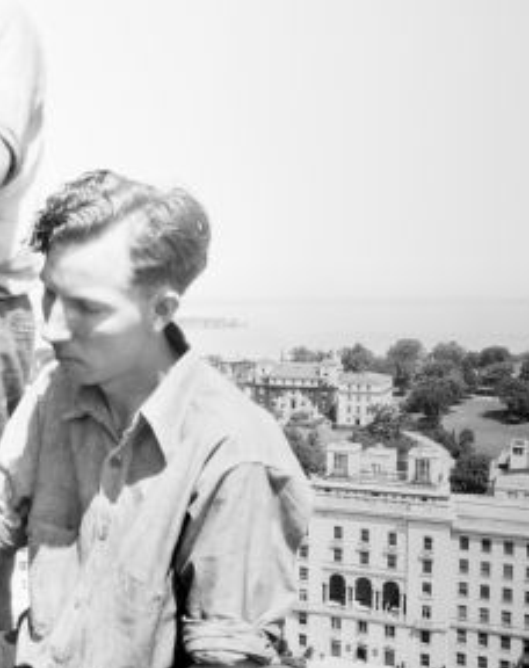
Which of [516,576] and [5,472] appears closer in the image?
[5,472]

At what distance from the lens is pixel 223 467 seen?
51.7 inches

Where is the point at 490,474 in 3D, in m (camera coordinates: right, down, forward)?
(0.68, 0.43, 2.59)

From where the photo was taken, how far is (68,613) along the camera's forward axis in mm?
1388

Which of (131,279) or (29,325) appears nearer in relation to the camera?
(131,279)

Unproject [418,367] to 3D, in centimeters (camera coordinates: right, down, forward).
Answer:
(45, 10, 252)

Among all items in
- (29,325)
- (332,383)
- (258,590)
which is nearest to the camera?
(258,590)

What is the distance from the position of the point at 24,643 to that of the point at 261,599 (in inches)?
19.0

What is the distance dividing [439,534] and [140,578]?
5.18 ft

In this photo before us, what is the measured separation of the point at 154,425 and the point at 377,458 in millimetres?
1327

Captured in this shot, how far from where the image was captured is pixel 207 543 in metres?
1.29

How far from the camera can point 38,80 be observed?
5.21 ft

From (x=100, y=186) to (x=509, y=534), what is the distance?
1844mm

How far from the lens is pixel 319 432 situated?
94.0 inches

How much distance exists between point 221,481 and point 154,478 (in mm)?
123

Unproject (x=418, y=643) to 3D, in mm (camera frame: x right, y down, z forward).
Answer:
(508, 1028, 2742)

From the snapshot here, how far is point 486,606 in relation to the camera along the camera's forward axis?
8.79 ft

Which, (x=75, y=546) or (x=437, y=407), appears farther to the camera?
(x=437, y=407)

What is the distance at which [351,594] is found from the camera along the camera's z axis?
2689 mm

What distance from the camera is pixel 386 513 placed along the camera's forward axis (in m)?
2.61

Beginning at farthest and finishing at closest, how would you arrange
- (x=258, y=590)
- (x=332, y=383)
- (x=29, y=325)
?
(x=332, y=383) > (x=29, y=325) > (x=258, y=590)

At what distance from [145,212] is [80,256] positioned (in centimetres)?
12

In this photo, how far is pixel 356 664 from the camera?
2.85m
